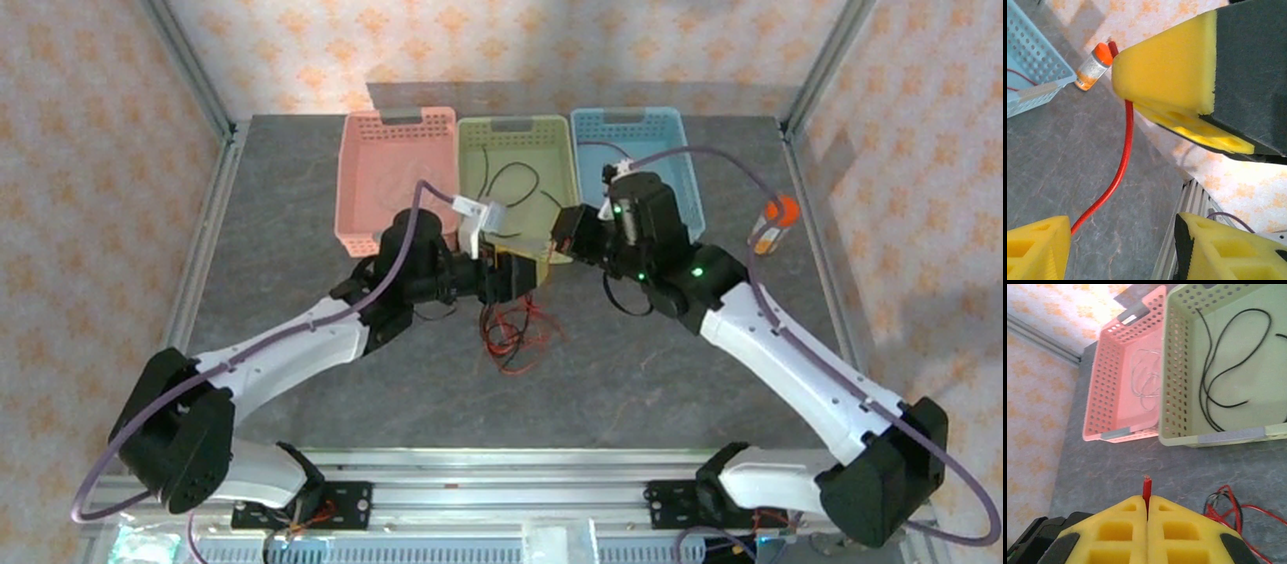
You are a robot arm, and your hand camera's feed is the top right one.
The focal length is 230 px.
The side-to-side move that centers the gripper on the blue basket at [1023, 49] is 18.6 cm left.
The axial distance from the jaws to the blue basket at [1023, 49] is 38.5 cm.
